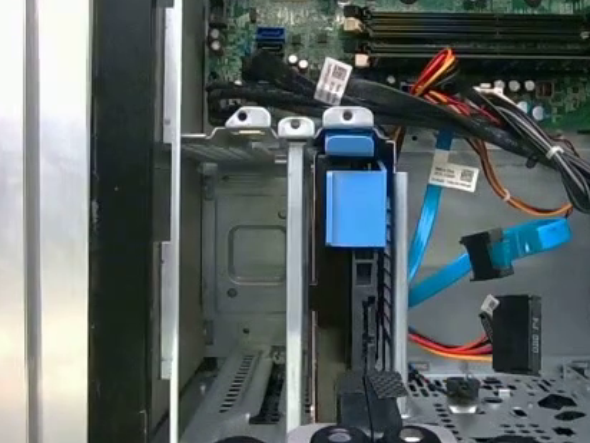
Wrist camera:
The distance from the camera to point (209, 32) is 12.8 inches.
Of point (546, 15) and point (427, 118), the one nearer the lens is point (427, 118).
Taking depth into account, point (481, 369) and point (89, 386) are 9.8 inches apart.
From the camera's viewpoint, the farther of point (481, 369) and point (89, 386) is point (481, 369).
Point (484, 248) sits 6.5 inches from the camera.
